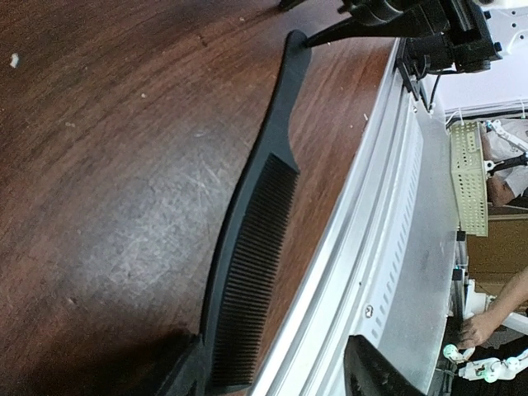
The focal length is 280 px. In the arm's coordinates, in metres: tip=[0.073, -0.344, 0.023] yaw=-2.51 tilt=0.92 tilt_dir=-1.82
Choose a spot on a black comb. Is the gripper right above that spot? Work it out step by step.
Black comb: at (217, 365)
Spot straight below the gripper: (236, 334)
Offset right in the image: about -0.011 m
Offset up in the image: about -0.012 m
Image right, in the arm's axes = (cos(yaw), sin(yaw)) = (cos(-2.51), sin(-2.51)) = (-0.807, -0.590)
Image up, in the arm's axes = (-sin(yaw), cos(yaw)) = (0.590, -0.807)
Move = offset right * image right + offset up * image up = -0.011 * (-0.807, -0.590) + (-0.012) * (0.590, -0.807) = (0.002, 0.016) m
Goal = tip + move = (0.073, -0.344) + (0.002, 0.016) = (0.075, -0.328) m
Length of the move = sqrt(0.002^2 + 0.016^2) = 0.016 m
Lined up (within 0.02 m)? 0.016 < 0.02, so yes
